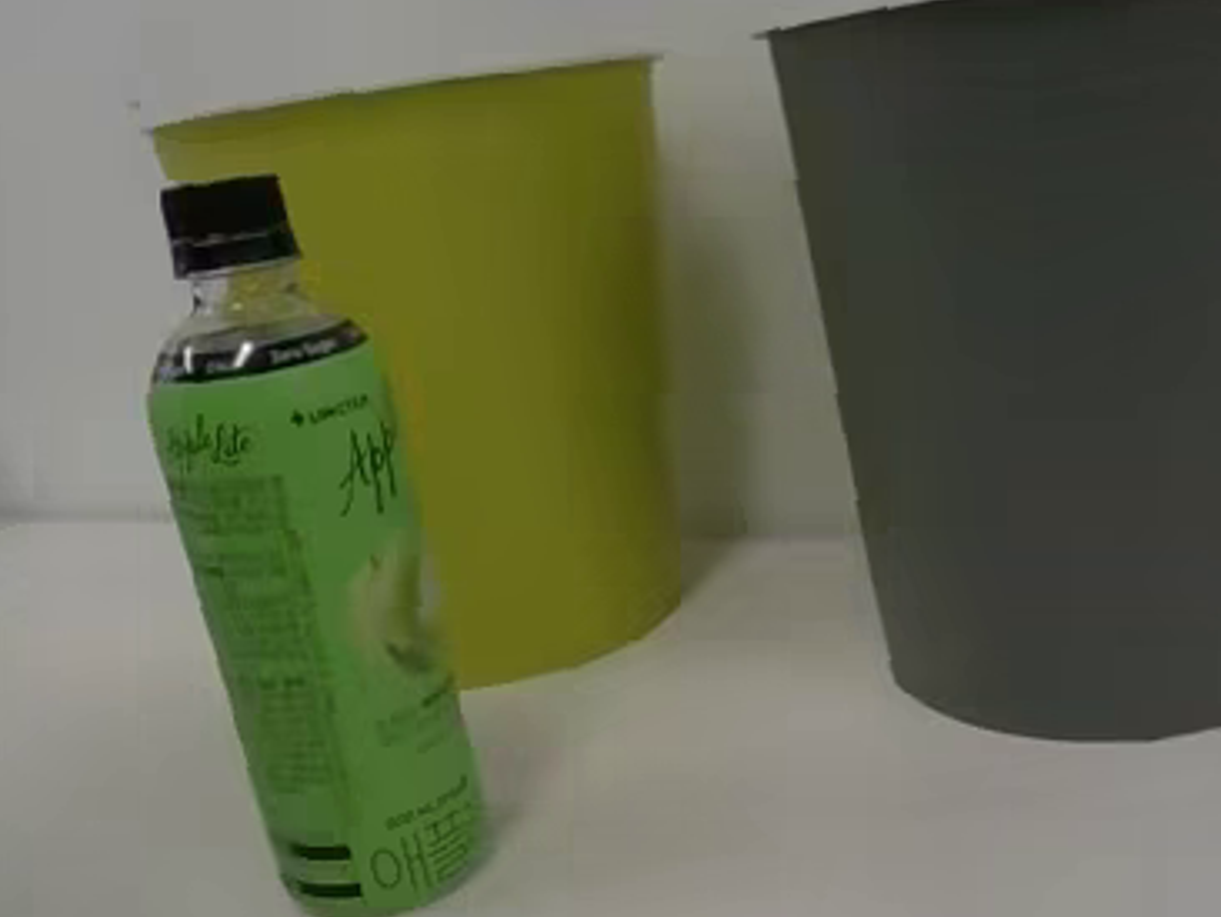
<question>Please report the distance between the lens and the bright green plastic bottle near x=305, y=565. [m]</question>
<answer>I'd say 0.339 m.</answer>
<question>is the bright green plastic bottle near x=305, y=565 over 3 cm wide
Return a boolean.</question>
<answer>true</answer>
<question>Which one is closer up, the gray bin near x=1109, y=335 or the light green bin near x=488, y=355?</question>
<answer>The gray bin is closer.</answer>
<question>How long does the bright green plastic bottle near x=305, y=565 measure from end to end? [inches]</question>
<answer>That's around 8.1 in.</answer>
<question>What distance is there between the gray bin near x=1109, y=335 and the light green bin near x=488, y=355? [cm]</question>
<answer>Just about 22.2 cm.</answer>
